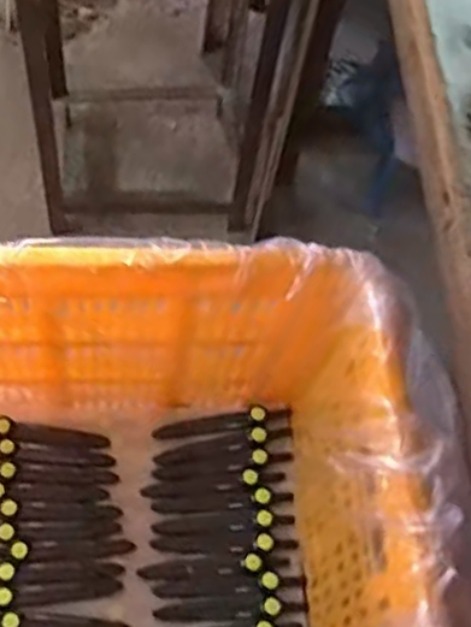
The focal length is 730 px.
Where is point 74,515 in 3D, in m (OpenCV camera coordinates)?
(-0.145, 0.183, 0.632)

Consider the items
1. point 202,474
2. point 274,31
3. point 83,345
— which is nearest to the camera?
point 83,345

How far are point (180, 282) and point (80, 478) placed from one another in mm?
237

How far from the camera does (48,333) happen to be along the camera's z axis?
0.58 metres

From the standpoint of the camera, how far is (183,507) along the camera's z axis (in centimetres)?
65.2

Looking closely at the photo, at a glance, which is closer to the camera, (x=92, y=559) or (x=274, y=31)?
(x=92, y=559)

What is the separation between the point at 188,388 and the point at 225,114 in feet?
2.35

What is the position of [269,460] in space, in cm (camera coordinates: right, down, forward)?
(3.0, 13.9, 68.5)

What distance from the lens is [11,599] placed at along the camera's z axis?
579 millimetres

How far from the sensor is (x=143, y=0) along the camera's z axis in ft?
4.84

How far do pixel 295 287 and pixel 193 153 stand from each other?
82.7 centimetres

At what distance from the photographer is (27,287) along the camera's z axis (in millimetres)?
510

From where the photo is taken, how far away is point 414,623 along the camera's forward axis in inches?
16.66

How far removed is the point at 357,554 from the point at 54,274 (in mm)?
292

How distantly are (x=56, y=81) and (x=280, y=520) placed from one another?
0.82 metres

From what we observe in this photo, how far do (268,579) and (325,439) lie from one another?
137mm

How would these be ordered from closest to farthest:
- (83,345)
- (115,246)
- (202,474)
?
(115,246)
(83,345)
(202,474)

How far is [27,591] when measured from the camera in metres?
0.58

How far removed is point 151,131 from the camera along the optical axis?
4.283 feet

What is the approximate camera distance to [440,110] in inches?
17.42

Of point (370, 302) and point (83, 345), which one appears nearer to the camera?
point (370, 302)

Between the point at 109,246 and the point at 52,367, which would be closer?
the point at 109,246

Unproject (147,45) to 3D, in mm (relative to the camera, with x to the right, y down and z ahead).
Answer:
(-175, -512, 1444)
